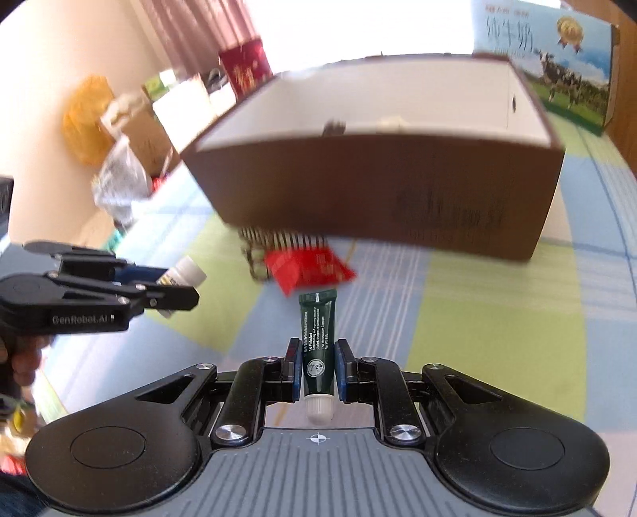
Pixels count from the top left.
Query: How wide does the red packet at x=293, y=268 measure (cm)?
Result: Probably around 3.3 centimetres.
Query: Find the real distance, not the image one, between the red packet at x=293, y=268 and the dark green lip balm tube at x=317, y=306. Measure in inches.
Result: Around 4.2 inches, point to point.
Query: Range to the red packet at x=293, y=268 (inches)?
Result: Roughly 9.2 inches from the viewpoint.
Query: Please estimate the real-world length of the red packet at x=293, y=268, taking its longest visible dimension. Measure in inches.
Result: 2.4 inches.
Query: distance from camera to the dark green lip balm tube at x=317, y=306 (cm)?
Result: 13.2 centimetres.
